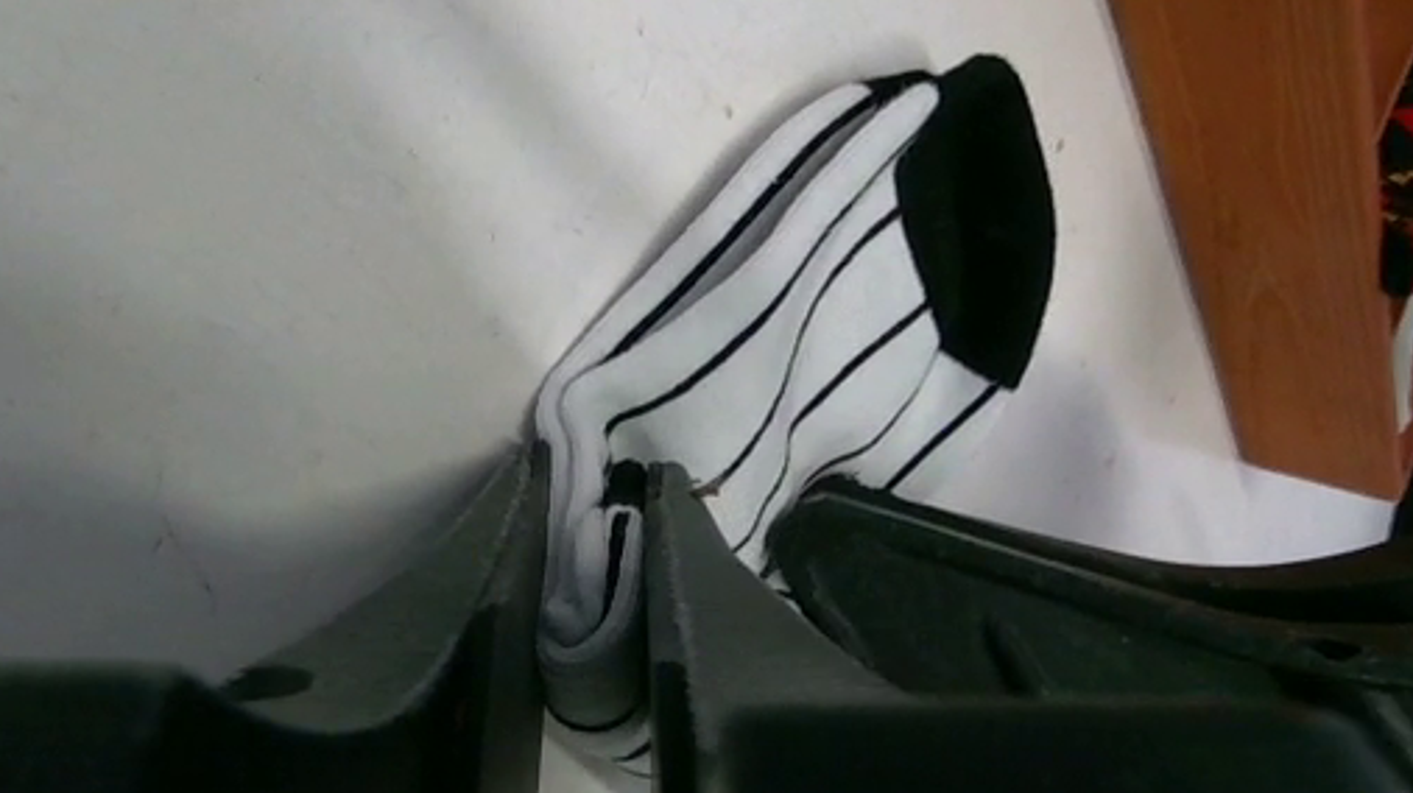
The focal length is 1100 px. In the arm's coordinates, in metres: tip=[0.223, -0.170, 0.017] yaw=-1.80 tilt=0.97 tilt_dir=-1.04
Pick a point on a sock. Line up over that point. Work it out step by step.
Sock: pixel (839, 322)
Where the gripper would land: (603, 480)
Gap right in the image ≈ 0.056 m
Gap up in the image ≈ 0.012 m
Image right, in the arm's axes = (cos(yaw), sin(yaw)) = (cos(-1.80), sin(-1.80)) = (-0.227, -0.974)
Image up, in the arm's axes = (-sin(yaw), cos(yaw)) = (0.974, -0.227)
Move = gap right × image right + gap up × image up = 0.056 × (-0.227, -0.974) + 0.012 × (0.974, -0.227) = (-0.001, -0.057) m
Target = tip + move = (0.223, -0.170) + (-0.001, -0.057) = (0.222, -0.227) m
Distance to move = √((-0.001)² + (-0.057)²) = 0.057 m
Lined up before the move (within 0.02 m)? 0.057 ≥ 0.02, so no
